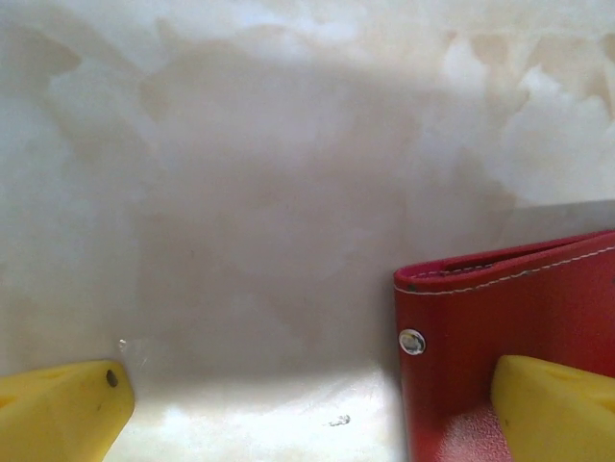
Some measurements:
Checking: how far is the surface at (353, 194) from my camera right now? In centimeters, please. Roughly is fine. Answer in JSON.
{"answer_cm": 9}
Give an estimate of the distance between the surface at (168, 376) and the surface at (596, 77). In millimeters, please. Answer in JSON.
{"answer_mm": 127}
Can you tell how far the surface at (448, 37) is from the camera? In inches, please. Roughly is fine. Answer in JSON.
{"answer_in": 3}
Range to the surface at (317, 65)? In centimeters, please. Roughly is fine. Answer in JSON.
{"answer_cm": 8}
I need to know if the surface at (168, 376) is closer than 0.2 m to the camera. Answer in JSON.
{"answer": true}
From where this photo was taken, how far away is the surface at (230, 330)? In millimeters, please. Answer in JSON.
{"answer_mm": 90}
